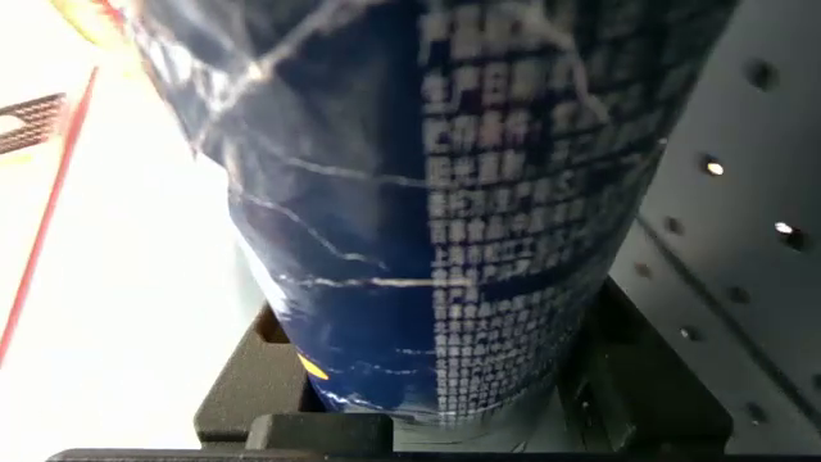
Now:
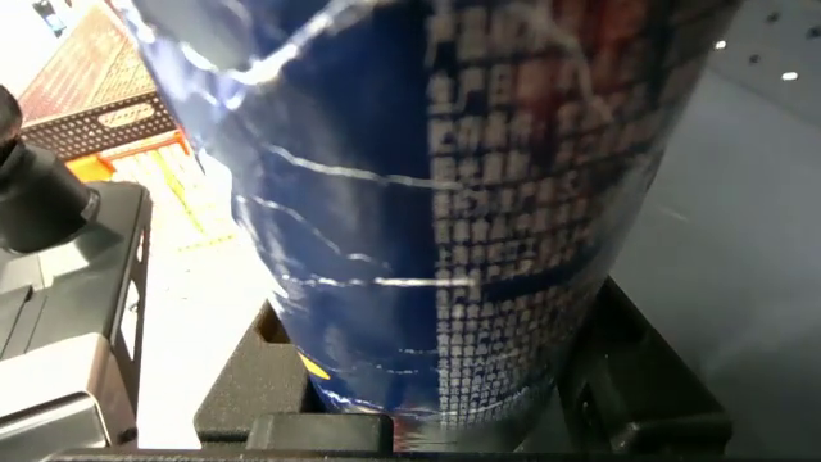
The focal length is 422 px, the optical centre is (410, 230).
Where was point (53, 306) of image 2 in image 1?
out of view
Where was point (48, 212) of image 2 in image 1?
out of view
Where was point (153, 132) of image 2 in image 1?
[19, 143]
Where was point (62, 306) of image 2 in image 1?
out of view
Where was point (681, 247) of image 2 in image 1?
hidden
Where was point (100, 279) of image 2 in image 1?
out of view
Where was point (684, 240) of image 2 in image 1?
hidden
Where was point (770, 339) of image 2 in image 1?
out of view
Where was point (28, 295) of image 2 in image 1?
out of view
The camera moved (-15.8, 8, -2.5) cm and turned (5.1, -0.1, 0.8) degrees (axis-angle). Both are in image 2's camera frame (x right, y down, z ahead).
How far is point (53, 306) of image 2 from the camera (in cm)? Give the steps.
Same point in image 1: out of view, so can't triangulate
Estimated depth ≈ 35.1 cm
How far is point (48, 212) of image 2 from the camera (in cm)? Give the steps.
Same point in image 1: out of view, so can't triangulate
Estimated depth ≈ 37.5 cm
